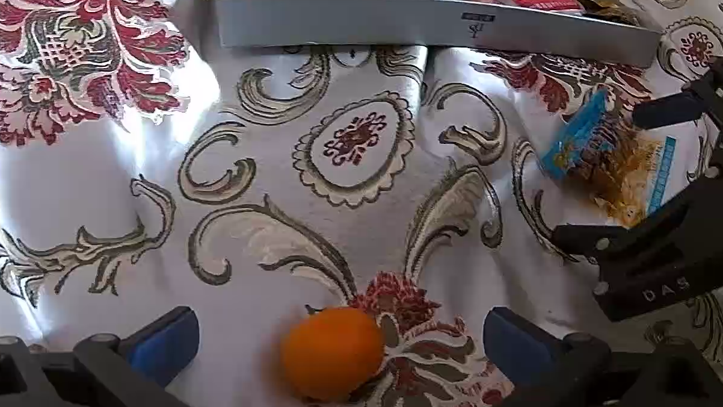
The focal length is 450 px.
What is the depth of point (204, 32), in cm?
28.1
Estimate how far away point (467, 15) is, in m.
0.266
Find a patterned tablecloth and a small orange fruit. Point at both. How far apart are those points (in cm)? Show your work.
Patterned tablecloth: pixel (97, 146), depth ≈ 19.9 cm
Small orange fruit: pixel (332, 359), depth ≈ 14.0 cm
Gap across the image ≈ 14.4 cm
Depth gap = 19.9 - 14.0 = 5.9 cm
Total distance = sqrt(gap across the image^2 + depth gap^2) = sqrt(14.4^2 + 5.9^2) = 15.6 cm
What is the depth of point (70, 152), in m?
0.191
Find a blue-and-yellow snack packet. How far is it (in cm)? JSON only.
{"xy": [603, 158], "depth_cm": 23.3}
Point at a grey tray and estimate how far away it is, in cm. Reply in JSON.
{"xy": [398, 22], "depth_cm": 26.9}
